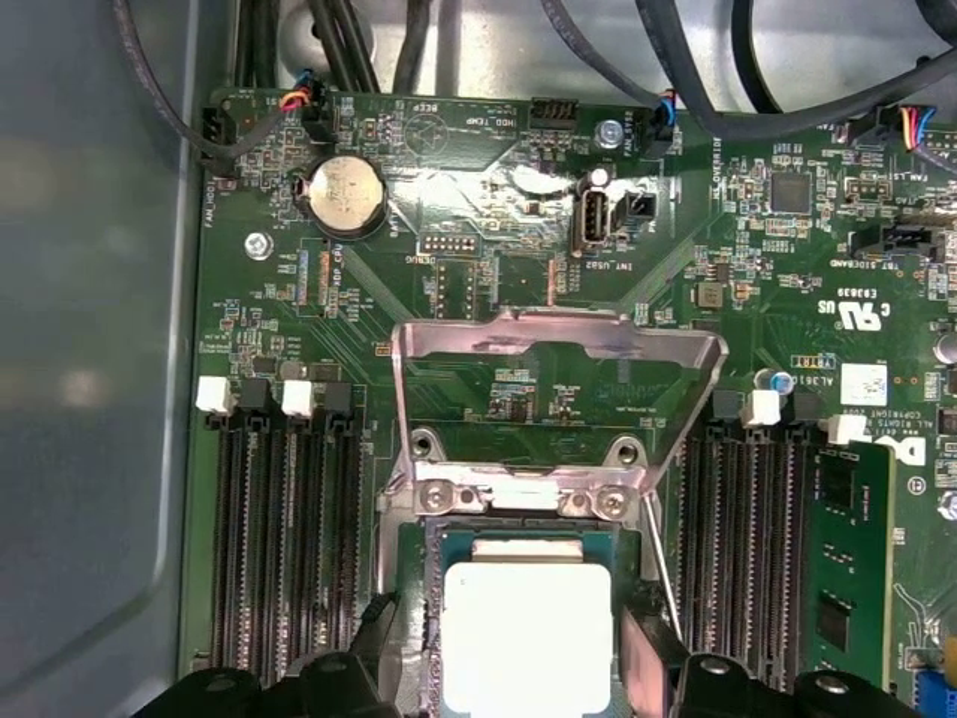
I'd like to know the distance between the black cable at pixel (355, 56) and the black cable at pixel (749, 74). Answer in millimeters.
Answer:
About 116mm.
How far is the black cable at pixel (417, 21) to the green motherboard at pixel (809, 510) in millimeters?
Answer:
It's about 180mm.
